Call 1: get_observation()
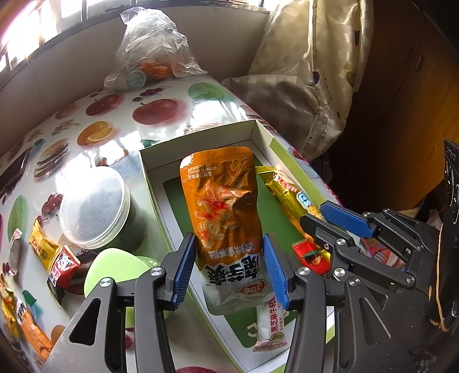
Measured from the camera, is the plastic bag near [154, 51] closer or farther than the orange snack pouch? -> Farther
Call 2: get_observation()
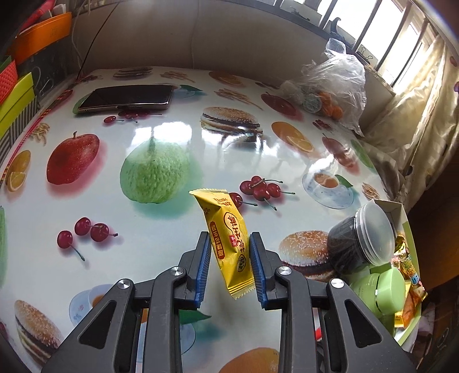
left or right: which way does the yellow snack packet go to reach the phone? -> Left
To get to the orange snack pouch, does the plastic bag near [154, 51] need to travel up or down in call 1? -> Down
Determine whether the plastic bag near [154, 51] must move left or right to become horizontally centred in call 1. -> Right
